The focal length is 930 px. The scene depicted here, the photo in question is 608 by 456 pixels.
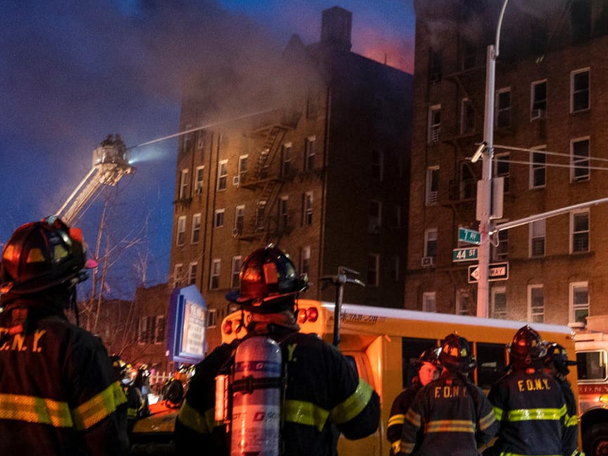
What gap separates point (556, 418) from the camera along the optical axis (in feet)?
23.4

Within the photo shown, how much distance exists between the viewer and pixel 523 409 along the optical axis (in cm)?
708

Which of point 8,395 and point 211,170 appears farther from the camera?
point 211,170

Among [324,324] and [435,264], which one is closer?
[324,324]

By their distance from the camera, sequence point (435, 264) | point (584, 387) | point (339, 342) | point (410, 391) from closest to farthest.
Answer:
1. point (410, 391)
2. point (339, 342)
3. point (584, 387)
4. point (435, 264)

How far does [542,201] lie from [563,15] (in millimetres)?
7252

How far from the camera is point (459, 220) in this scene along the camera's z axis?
3548 centimetres

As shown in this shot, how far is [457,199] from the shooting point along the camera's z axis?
35.2 metres

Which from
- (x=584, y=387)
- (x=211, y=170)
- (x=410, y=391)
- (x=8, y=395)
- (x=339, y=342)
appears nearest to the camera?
(x=8, y=395)

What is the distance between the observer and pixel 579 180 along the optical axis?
32017 mm

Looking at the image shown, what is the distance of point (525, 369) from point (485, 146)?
11339mm

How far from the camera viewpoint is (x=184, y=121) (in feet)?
152

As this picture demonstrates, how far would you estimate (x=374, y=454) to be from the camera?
10.9 metres

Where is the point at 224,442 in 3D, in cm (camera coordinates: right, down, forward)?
(-31, 84, 378)

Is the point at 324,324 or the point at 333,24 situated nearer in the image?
the point at 324,324

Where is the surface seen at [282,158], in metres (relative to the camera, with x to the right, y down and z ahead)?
(-0.88, -3.13, 42.52)

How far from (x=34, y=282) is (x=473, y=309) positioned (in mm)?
31507

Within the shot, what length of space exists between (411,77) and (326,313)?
118 ft

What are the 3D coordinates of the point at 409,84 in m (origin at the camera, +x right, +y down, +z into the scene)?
(5.07, -6.87, 44.67)

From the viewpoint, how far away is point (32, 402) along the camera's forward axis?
341cm

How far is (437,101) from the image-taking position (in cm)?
3730

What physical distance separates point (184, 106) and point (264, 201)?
19.7ft

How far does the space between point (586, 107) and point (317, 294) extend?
14.1 metres
